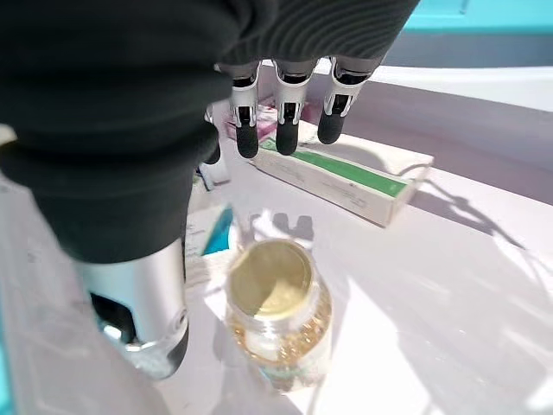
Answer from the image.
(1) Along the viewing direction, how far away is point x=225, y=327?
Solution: Roughly 18.0 cm.
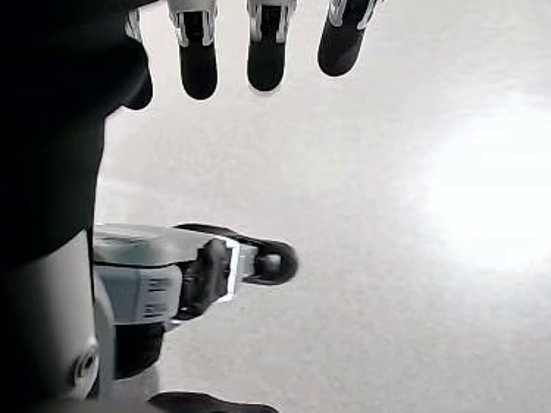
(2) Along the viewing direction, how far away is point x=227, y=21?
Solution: Roughly 70.6 cm.
